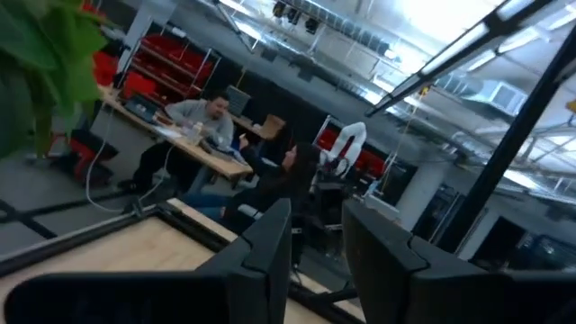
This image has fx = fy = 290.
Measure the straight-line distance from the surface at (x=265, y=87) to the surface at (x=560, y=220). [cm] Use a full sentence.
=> distance from the surface at (x=265, y=87) to the surface at (x=560, y=220) is roughly 501 cm
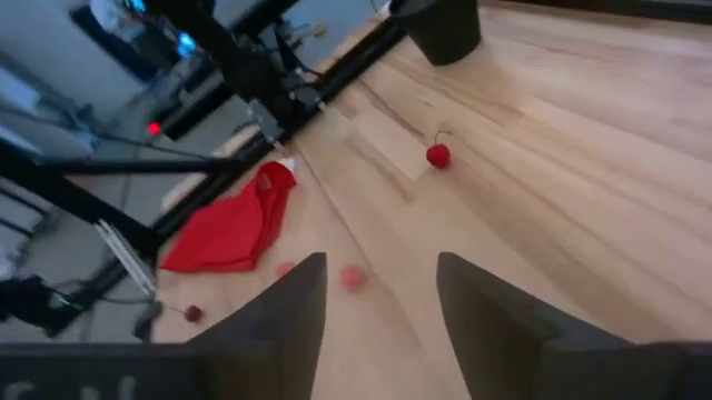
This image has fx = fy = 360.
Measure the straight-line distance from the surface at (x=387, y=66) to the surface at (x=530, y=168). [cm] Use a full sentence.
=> distance from the surface at (x=387, y=66) to the surface at (x=530, y=168) is roughly 36 cm
